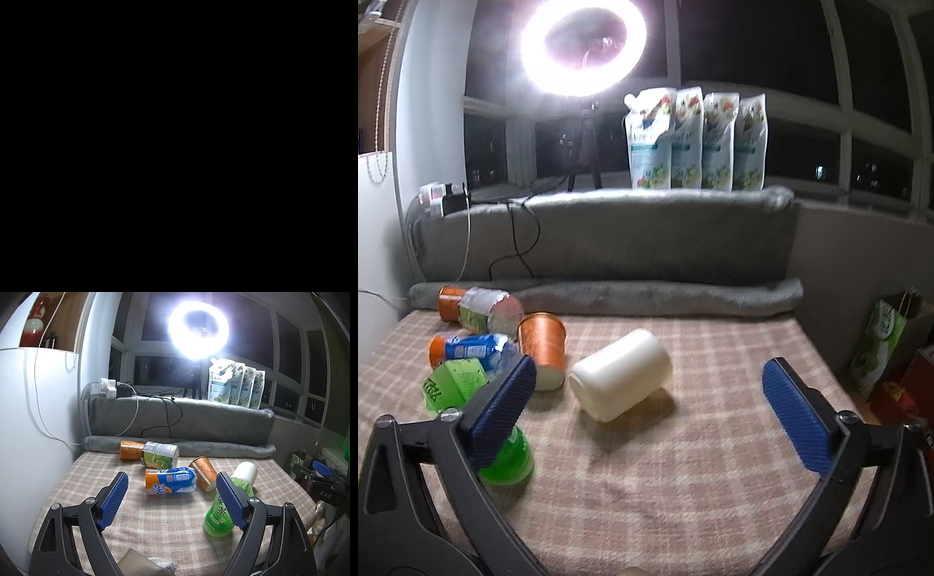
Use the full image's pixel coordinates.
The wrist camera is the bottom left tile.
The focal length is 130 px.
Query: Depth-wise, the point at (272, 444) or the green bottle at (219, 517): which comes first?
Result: the green bottle at (219, 517)
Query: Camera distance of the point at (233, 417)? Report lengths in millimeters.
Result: around 497 millimeters
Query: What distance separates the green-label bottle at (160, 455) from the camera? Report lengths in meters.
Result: around 0.368 meters
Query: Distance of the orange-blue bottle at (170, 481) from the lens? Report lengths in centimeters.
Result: around 29.5 centimeters
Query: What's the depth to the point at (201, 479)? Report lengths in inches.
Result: around 12.9 inches
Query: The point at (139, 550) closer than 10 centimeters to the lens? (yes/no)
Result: no
